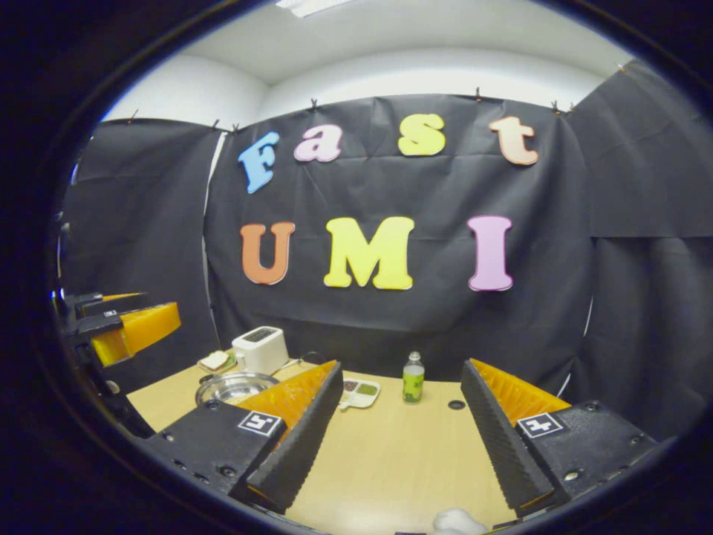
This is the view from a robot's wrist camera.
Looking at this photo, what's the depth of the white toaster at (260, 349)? roughly 0.769 m
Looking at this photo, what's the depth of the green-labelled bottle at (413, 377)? roughly 0.596 m
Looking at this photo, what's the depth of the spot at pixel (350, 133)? roughly 0.931 m
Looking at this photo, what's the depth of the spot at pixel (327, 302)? roughly 0.954 m
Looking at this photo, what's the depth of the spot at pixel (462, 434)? roughly 0.429 m
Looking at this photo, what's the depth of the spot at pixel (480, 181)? roughly 0.764 m
